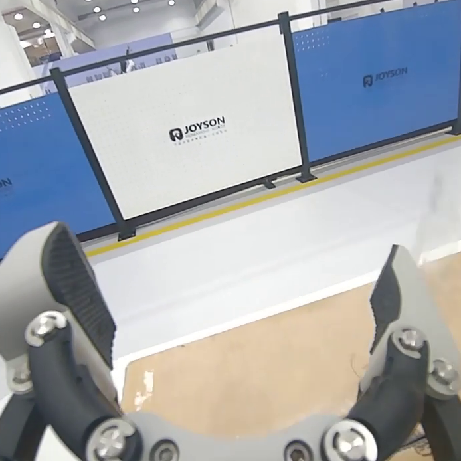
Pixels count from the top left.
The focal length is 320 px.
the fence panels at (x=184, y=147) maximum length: 1.49 m
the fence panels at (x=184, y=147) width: 0.98 m
